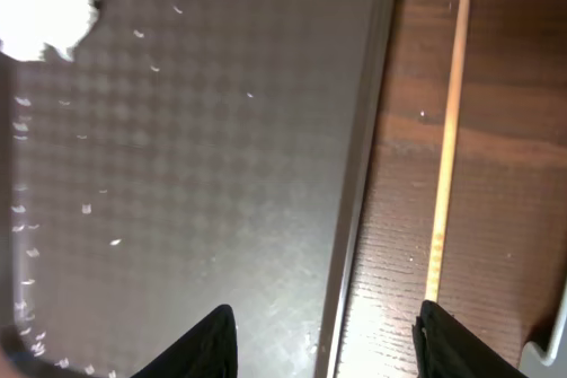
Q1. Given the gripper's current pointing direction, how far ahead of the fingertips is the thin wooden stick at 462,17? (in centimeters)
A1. 16.5 centimeters in the pointing direction.

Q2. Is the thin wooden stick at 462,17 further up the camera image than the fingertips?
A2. Yes.

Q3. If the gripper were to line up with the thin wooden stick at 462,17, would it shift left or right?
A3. Going by the photo, right.

